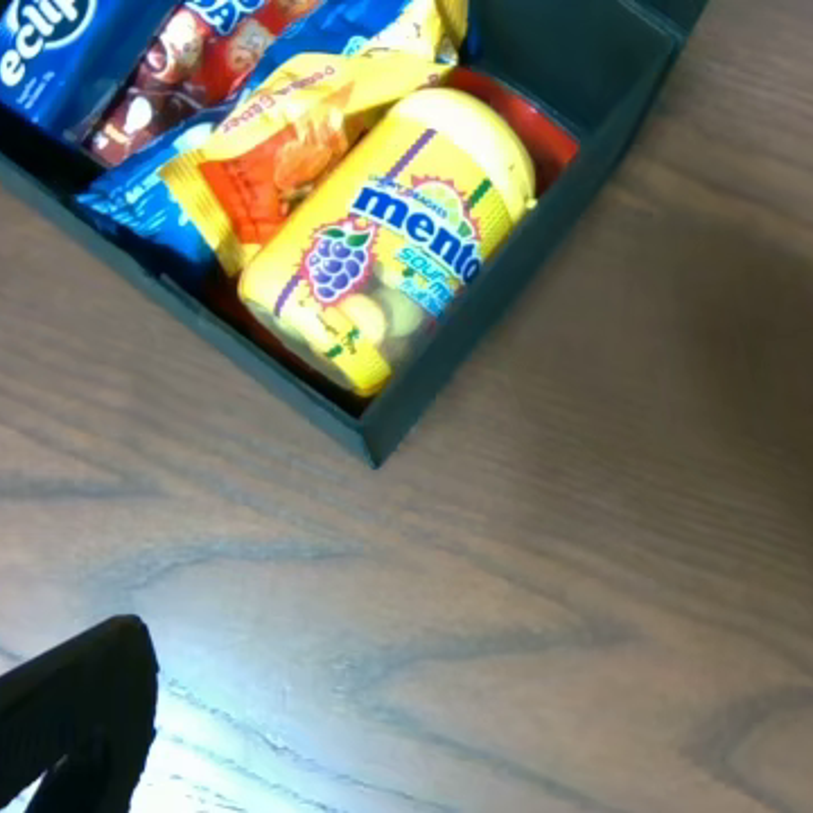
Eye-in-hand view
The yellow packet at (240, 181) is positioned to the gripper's left.
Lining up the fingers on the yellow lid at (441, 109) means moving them 2.2 centimeters left and 5.9 centimeters up.
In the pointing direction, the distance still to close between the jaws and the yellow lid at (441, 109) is 19.5 centimeters.
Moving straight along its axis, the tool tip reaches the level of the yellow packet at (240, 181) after 18.3 centimeters.
